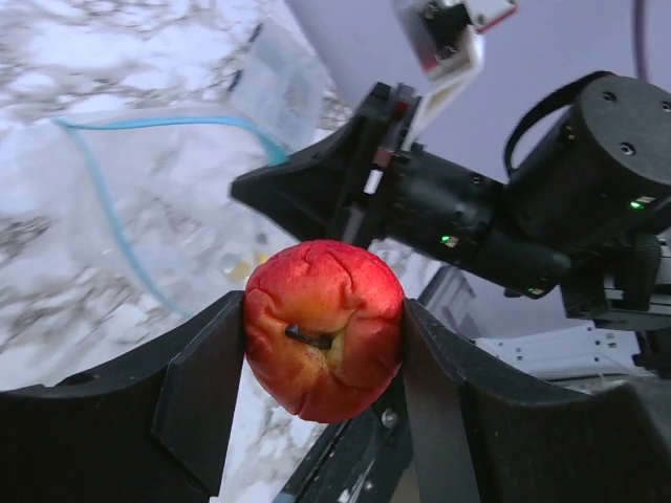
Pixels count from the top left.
**So how far away from us is the surface at (x=398, y=147) in this picture?**
199 mm, roughly.

**distance camera the apple near (x=323, y=326)**
The camera is 130 mm from the apple near (x=323, y=326).

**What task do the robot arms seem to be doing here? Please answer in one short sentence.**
They seem to be putting fruit into a clear plastic bag.

**Give the 3D distance separating the surface at (x=528, y=75) and the apple near (x=323, y=326).**
Looks like 681 mm.

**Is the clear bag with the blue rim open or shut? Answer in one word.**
Open

**The surface at (x=392, y=346) is how far from the surface at (x=60, y=82)?**
490 mm or so.

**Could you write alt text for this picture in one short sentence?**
A black gripper holds a wrinkled red fruit while another robot arm holds a blue-rimmed clear bag over a marble-patterned surface.

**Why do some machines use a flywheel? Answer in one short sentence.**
A flywheel stores rotational energy and helps keep the machine's speed steady.

